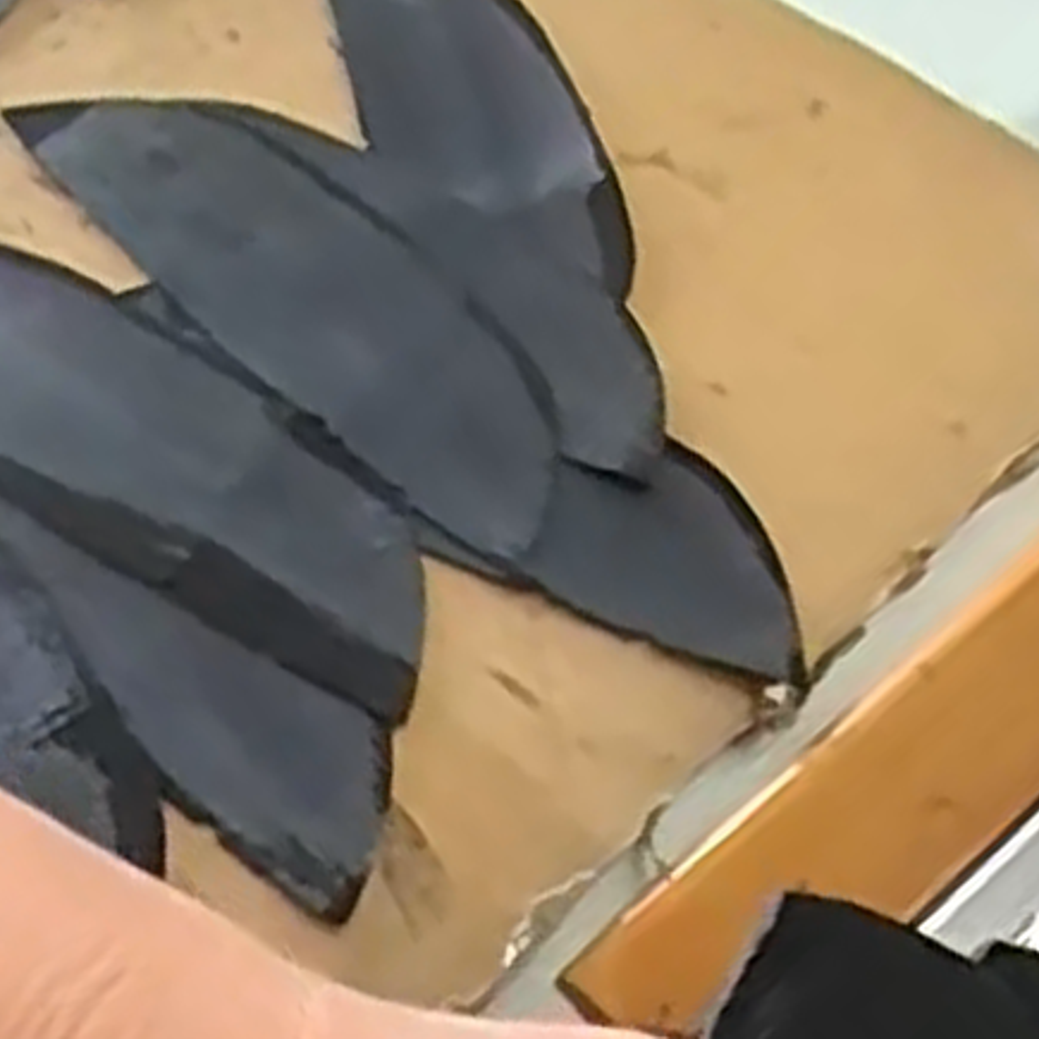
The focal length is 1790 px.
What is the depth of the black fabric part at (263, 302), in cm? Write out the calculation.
Endpoints: (87, 106), (550, 492)
Physical span ~ 12.2 cm
Span in the image = sqrt((550 - 87)**2 + (492 - 106)**2) = 603 px
Distance from the camera = focal length * physical span / span in the image = 1790 * 12.2 / 603 = 36.2 cm
